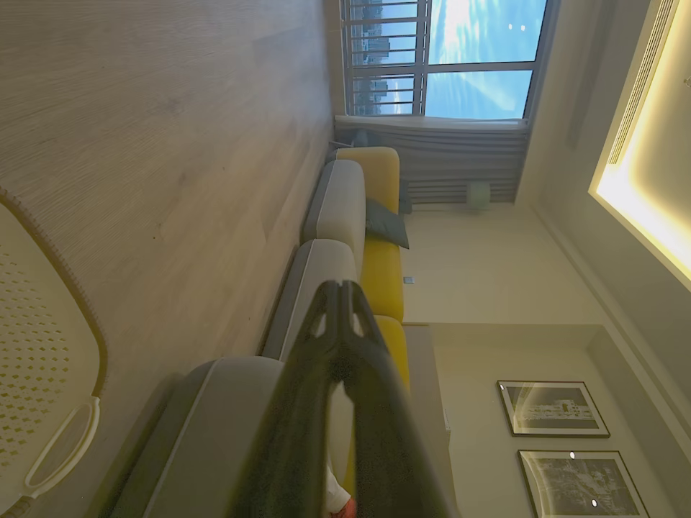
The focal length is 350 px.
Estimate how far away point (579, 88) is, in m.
3.428
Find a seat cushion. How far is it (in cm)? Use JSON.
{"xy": [381, 272], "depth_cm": 265.0}
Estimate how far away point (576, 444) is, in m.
2.217
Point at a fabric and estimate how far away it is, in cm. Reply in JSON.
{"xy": [455, 152], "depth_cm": 379.5}
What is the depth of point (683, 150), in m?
2.660
